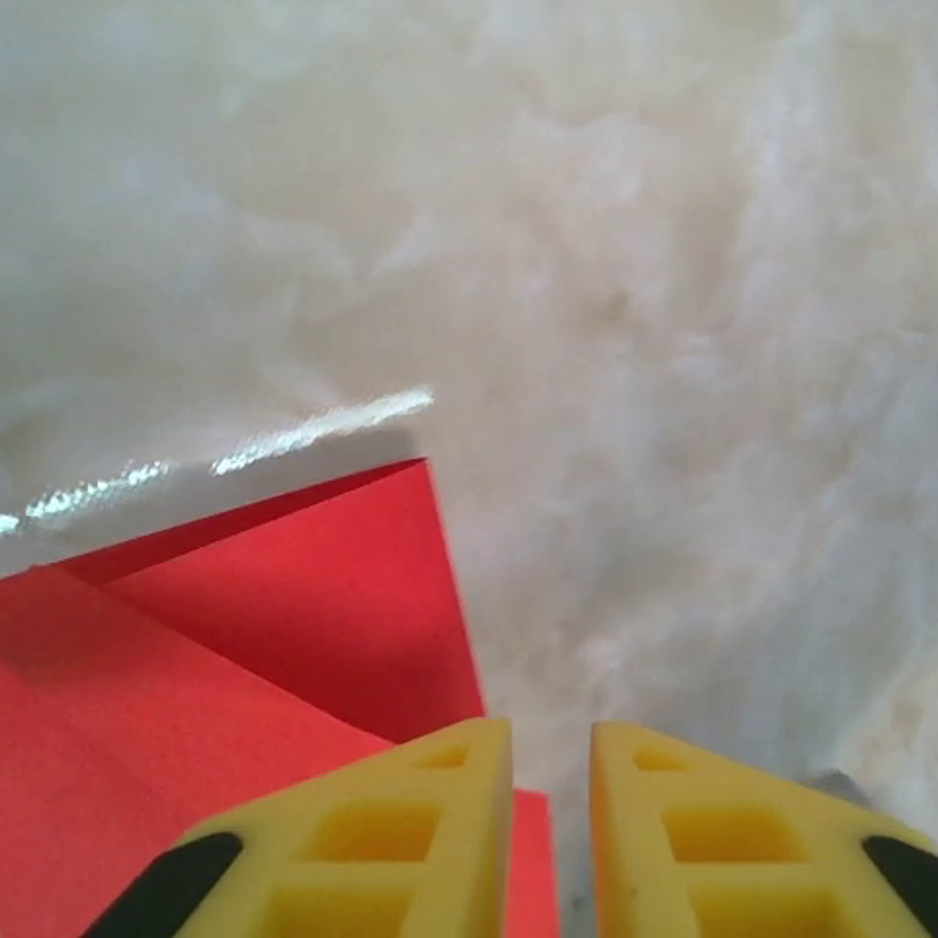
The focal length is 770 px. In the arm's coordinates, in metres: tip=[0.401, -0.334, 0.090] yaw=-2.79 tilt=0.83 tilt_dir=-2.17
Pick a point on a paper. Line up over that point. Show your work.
Paper: pixel (227, 645)
Where the gripper would land: (310, 650)
Error right in the image: about -0.015 m
Error up in the image: about 0.003 m
Image right, in the arm's axes = (cos(yaw), sin(yaw)) = (cos(-2.79), sin(-2.79)) = (-0.939, -0.344)
Image up, in the arm's axes = (-sin(yaw), cos(yaw)) = (0.344, -0.939)
Move = error right * image right + error up * image up = -0.015 * (-0.939, -0.344) + 0.003 * (0.344, -0.939) = (0.015, 0.002) m
New position = tip + move = (0.401, -0.334) + (0.015, 0.002) = (0.416, -0.332) m
Distance to move = sqrt(0.015^2 + 0.002^2) = 0.015 m
Lined up before moving (within 0.02 m)? 0.015 < 0.02, so yes
